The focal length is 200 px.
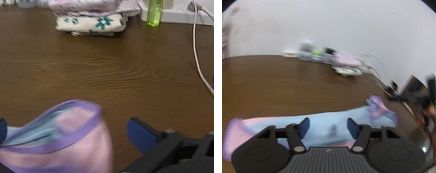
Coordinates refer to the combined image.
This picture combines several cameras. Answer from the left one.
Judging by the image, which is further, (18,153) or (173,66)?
(173,66)

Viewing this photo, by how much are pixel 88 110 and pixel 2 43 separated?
275 millimetres

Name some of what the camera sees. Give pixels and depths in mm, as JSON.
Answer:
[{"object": "brown tabletop", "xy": [41, 64], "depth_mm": 334}, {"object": "pastel pink-and-blue garment", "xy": [65, 142], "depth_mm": 213}]

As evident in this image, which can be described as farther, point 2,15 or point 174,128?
point 2,15

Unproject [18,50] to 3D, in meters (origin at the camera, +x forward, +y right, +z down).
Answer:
(0.366, -0.174, -0.072)

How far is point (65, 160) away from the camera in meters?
0.201

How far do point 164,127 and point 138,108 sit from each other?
45mm

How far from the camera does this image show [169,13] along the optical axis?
470mm

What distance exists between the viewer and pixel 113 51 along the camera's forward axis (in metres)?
0.373

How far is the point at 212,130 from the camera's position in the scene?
9.88 inches

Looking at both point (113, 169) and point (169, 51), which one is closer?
point (113, 169)

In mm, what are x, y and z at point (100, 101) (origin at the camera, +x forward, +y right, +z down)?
(281, -9, 21)

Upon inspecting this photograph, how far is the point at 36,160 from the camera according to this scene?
19.8cm

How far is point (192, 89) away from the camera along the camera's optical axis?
0.307m

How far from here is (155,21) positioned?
45.5cm

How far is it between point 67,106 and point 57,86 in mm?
68

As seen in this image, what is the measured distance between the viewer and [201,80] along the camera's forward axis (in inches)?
12.78

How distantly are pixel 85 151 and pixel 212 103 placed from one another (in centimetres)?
21.0
